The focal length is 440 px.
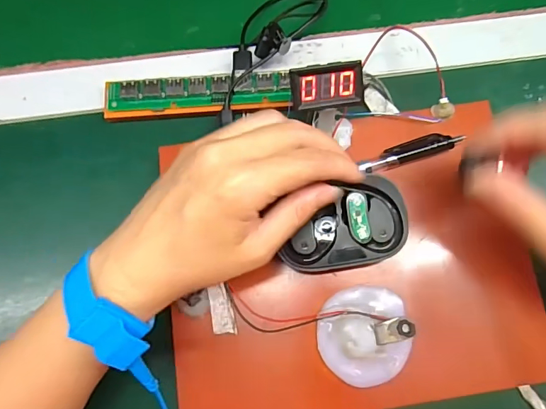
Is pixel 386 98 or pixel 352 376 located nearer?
pixel 352 376

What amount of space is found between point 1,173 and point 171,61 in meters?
0.156

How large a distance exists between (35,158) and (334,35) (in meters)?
0.256

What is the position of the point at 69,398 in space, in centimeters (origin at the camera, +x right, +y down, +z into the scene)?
(-11.0, 10.6, 25.7)

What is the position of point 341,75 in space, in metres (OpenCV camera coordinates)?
(0.046, -0.085, 0.283)

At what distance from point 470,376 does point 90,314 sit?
0.824 feet

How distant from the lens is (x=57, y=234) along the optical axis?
355 millimetres

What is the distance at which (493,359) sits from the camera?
0.298 metres

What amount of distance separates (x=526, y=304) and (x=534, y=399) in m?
0.062

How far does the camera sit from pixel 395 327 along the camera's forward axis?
278mm

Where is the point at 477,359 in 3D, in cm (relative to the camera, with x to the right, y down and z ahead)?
(14.5, 11.0, 30.4)

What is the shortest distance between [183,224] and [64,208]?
0.576 feet

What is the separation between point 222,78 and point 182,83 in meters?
0.030

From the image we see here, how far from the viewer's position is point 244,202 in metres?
0.217

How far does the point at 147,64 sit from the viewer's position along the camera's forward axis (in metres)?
0.362

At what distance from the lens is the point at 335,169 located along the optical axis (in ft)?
0.767

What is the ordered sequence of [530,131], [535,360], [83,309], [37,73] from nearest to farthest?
[530,131] → [83,309] → [535,360] → [37,73]

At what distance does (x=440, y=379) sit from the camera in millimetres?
314

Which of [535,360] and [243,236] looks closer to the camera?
[243,236]

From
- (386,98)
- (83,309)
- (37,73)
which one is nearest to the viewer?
(83,309)

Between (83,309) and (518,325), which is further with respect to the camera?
(518,325)

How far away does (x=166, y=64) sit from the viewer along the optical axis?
1.194ft

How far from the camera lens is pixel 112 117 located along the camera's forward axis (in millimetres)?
346
